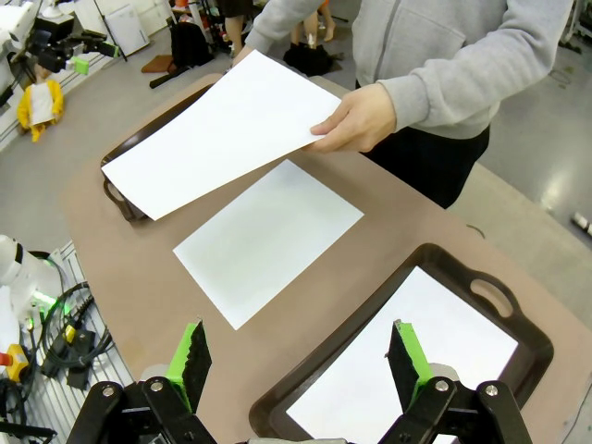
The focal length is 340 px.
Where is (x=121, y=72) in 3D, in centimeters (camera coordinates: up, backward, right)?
(182.1, -312.2, -201.2)

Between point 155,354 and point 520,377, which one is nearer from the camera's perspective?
point 520,377

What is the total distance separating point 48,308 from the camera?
0.689 m

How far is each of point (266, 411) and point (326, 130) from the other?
388mm

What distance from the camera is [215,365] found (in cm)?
47.9

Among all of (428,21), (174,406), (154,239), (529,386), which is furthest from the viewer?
(154,239)

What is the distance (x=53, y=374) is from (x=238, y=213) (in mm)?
612

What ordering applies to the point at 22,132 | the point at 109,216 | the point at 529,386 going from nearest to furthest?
1. the point at 529,386
2. the point at 109,216
3. the point at 22,132

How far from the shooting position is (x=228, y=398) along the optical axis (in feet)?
1.476

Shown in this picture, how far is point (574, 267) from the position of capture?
49.77 inches

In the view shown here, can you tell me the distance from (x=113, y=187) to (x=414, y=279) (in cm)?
69.1

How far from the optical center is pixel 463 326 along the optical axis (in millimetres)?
443

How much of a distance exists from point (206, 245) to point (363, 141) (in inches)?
13.41

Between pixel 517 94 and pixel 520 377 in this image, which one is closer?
pixel 520 377

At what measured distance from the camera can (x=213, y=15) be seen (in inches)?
98.03

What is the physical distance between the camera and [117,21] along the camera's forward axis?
9.521 feet

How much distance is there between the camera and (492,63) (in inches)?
14.37

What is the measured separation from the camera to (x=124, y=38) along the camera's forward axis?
10.219 feet

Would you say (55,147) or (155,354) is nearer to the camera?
(155,354)

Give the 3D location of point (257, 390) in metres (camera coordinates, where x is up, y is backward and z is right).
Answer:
(-0.233, -0.451, -0.060)

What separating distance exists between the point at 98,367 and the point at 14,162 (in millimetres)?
3644

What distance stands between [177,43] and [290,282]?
2907mm

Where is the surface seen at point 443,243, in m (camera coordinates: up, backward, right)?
(-0.019, -0.526, 0.245)
